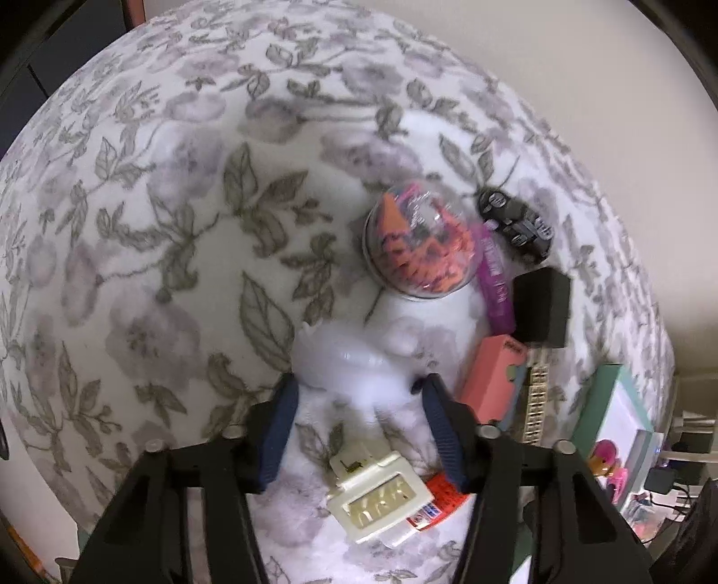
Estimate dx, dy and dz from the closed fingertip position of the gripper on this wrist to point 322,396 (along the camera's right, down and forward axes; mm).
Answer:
(-19, 15, 19)

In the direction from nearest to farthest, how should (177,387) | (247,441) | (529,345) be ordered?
(247,441) < (177,387) < (529,345)

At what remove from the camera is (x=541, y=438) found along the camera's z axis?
0.580 feet

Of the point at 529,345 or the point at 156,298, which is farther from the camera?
the point at 529,345

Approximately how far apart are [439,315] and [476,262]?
0.041 metres

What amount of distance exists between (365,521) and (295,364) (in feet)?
0.318

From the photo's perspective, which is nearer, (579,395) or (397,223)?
(397,223)

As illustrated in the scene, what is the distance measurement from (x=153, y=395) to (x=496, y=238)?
0.857 feet

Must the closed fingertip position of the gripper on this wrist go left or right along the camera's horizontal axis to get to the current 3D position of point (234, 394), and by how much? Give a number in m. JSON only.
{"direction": "left", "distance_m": 0.069}

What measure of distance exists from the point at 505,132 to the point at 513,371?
24.3 cm

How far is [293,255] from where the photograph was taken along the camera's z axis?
0.157 metres

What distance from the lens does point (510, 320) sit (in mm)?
170

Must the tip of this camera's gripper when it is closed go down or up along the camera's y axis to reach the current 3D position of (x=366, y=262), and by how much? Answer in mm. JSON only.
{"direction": "up", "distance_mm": 62}

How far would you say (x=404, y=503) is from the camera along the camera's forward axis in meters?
0.120

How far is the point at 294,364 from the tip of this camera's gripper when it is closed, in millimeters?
38

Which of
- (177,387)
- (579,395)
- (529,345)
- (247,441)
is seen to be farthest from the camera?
(579,395)

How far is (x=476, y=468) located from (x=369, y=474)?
0.262 ft

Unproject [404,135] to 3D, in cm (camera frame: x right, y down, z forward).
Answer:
(3.7, -13.8, 18.7)

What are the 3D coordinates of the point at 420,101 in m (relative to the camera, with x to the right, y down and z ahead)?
(0.058, -0.193, 0.199)

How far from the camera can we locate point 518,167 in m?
0.208

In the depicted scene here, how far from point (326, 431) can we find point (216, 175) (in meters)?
0.176

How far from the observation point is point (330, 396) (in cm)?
15.0

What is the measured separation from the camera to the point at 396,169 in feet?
0.592

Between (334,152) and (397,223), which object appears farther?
(334,152)

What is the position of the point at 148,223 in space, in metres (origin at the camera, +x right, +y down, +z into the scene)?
(-0.139, -0.056, 0.138)

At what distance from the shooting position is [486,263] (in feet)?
0.568

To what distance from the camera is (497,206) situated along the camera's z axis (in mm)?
177
